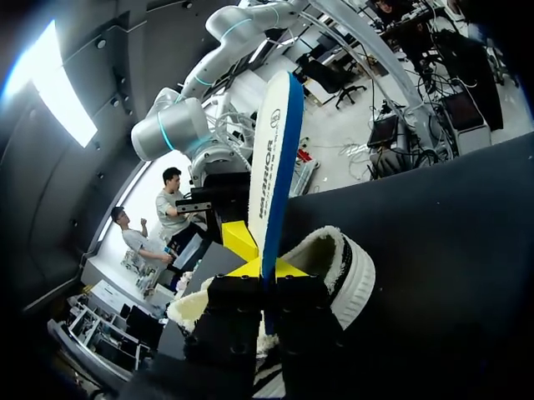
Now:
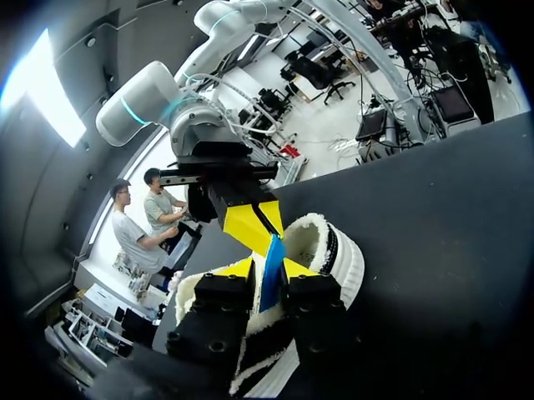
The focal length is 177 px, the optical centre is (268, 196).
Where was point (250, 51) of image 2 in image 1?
[261, 53]
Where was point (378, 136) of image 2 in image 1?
[389, 143]
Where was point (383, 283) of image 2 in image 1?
[391, 293]
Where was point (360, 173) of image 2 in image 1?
[374, 187]
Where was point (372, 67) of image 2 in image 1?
[383, 72]
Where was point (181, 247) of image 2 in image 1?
[191, 248]
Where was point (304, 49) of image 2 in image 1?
[315, 52]
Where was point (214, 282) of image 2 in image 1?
on the gripper
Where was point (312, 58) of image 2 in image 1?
[323, 62]
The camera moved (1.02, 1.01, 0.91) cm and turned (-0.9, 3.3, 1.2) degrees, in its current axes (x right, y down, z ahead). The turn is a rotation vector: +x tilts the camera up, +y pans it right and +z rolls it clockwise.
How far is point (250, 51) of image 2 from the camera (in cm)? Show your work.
Same point in image 1: (261, 53)
Lens distortion: too large to triangulate
Depth ≈ 450.0 cm
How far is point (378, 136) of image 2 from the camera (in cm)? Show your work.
Same point in image 1: (389, 143)
Lens distortion: too large to triangulate
Depth ≈ 77.5 cm
